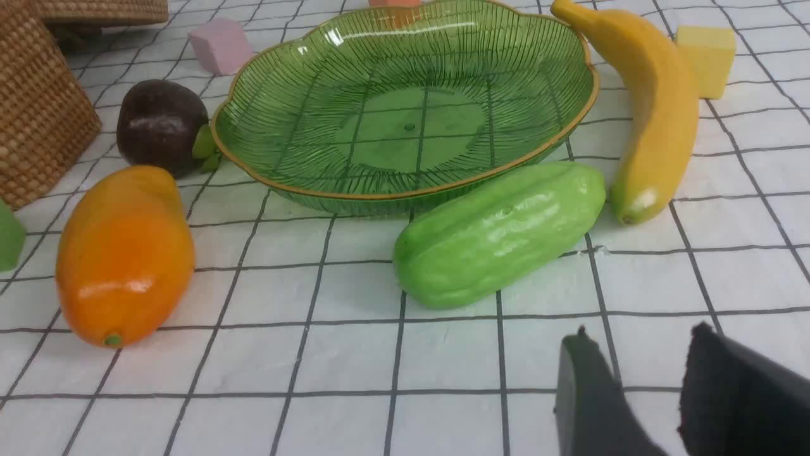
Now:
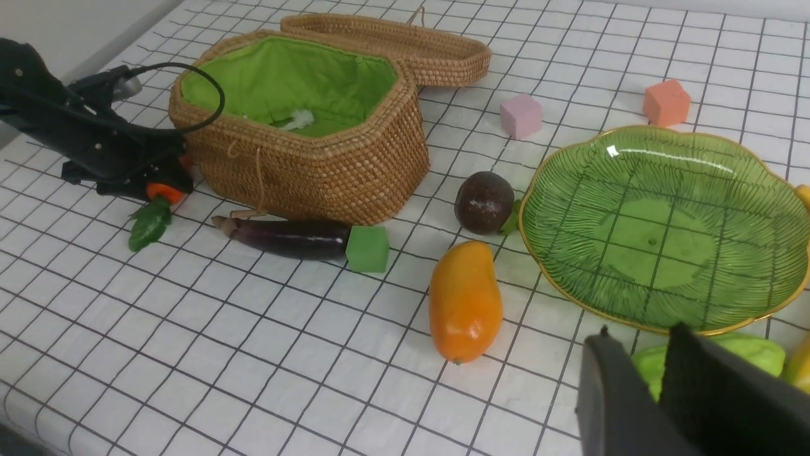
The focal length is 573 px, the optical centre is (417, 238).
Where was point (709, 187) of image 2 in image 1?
[462, 62]
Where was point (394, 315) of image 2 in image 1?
[24, 321]
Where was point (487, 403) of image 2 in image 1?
[187, 396]
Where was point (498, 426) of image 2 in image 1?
[209, 423]
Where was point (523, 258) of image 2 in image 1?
[239, 189]
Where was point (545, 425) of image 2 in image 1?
[291, 394]
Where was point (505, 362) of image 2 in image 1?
[217, 327]
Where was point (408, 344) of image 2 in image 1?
[47, 356]
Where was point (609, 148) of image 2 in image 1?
[329, 36]
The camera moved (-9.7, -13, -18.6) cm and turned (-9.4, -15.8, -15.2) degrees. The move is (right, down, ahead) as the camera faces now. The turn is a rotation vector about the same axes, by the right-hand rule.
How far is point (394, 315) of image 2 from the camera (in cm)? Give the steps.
In image 1: (24, 321)
Lens distortion: small
With the camera's turn undone = (24, 321) rotated by (9.4, 15.8, 15.2) degrees = (227, 149)
Disparity in x = 227 - 394 = -167 px
Pixels from centre = 227 - 417 = -190 px
Depth = (focal length * move right - pixels from centre * move ahead) / disparity = (573 * (-9.7) - (-190) * (-18.6)) / (-167) = (-5558.1 - 3534) / (-167) = -9092.1 / (-167) = 54.4 cm
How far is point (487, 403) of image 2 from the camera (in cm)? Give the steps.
In image 1: (187, 396)
Lens distortion: small
With the camera's turn undone = (187, 396) rotated by (9.4, 15.8, 15.2) degrees = (340, 252)
Disparity in y = 252 - 403 = -151 px
Pixels from centre = 252 - 238 = 14 px
Depth = (focal length * move down - pixels from centre * move ahead) / disparity = (573 * (-13) - 14 * (-18.6)) / (-151) = (-7449 - (-260.4)) / (-151) = -7188.6 / (-151) = 47.6 cm
